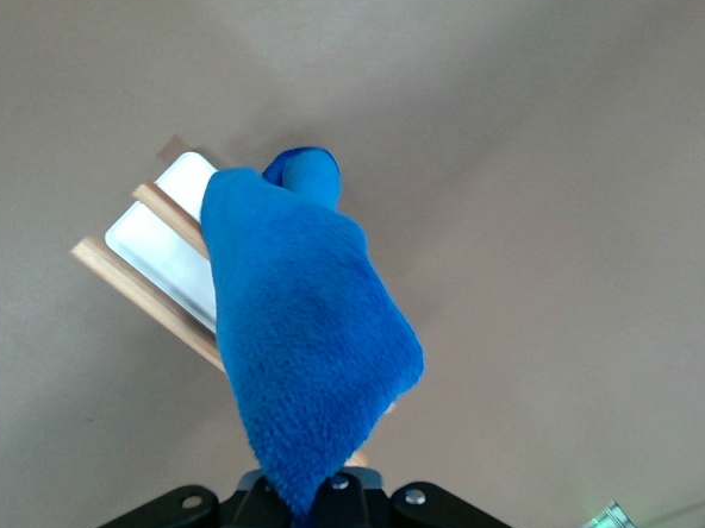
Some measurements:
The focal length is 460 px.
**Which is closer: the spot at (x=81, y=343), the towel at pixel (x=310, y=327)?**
the towel at pixel (x=310, y=327)

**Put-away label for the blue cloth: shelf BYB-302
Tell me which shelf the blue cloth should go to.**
The blue cloth should go to shelf BYB-302.

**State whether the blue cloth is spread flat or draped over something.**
Draped over something

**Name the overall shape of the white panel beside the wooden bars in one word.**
Rectangular

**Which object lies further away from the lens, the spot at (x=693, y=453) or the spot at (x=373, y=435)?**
the spot at (x=693, y=453)

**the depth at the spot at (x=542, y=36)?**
41cm

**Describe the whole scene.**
A fuzzy blue cloth hangs over a wooden frame that also holds a white panel with rounded corners, all against a plain greyish-beige surface. Black gripper parts with screws show at the bottom edge. A small part of a clear, teal-tinted object is visible in the bottom right corner.

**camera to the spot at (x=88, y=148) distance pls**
36cm

